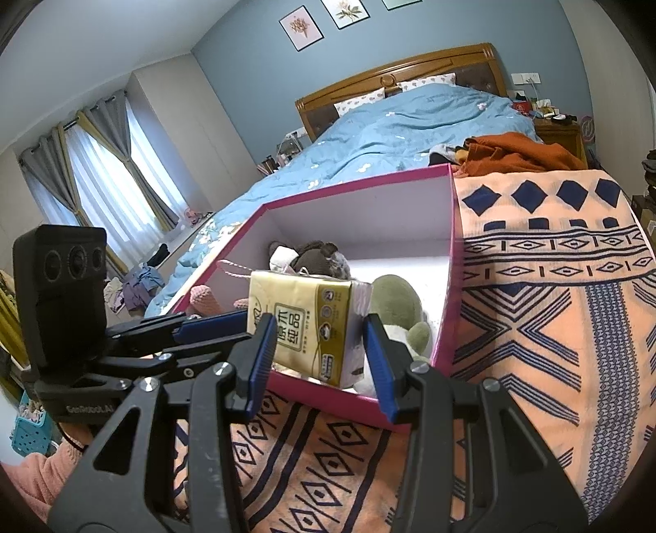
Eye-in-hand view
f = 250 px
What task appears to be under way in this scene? The gripper seems to be moving a packet into or out of a box.
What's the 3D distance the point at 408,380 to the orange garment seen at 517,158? about 0.576 meters
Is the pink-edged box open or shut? Open
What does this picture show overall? A black gripper is in a bedroom, holding a yellowish packet by a pink-edged box of soft toys, with a blue-covered bed behind.
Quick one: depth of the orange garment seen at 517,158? about 0.391 meters
